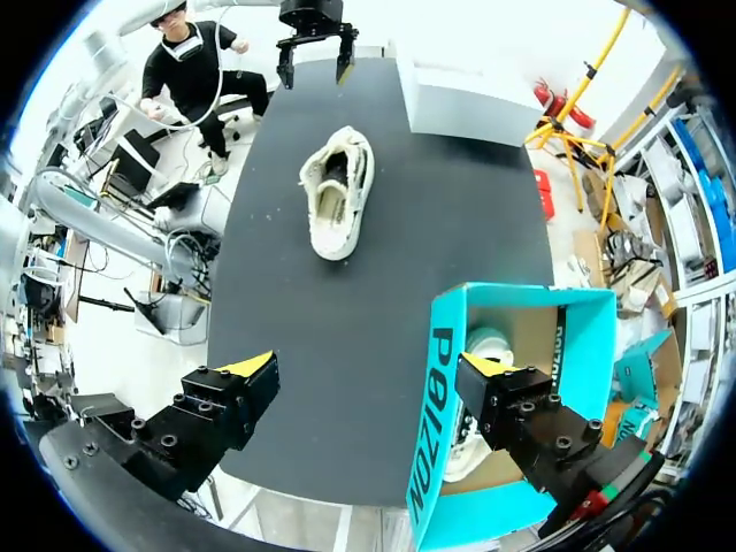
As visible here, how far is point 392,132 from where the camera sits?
0.475 metres

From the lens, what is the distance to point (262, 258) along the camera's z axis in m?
0.418

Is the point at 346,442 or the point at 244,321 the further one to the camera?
the point at 244,321

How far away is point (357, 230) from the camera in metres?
0.405

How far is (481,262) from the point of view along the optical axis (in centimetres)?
40.4

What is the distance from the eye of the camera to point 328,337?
0.384 metres

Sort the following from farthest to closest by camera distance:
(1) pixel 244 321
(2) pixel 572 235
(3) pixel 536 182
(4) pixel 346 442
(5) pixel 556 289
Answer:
(2) pixel 572 235
(3) pixel 536 182
(1) pixel 244 321
(4) pixel 346 442
(5) pixel 556 289

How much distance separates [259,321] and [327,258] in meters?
0.166

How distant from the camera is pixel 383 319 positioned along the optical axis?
388 millimetres

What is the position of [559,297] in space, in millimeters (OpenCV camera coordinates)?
(284, 36, 280)

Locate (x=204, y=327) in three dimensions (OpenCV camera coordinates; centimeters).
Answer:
(-81.0, 26.6, 97.4)

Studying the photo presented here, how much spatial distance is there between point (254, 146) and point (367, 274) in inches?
16.47

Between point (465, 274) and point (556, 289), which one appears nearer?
point (556, 289)

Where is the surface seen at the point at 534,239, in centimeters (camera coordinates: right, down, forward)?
(33.8, -6.8, 41.3)

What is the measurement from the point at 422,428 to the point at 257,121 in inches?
75.71

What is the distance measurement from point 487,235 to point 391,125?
321 millimetres

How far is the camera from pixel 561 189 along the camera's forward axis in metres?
1.226

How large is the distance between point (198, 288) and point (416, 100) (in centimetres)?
117.0

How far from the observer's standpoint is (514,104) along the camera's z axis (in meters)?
0.338

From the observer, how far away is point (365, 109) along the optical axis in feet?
1.628

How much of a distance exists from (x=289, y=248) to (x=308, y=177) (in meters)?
0.136

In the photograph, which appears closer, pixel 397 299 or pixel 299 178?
pixel 397 299

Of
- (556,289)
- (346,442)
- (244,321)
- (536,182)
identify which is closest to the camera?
(556,289)
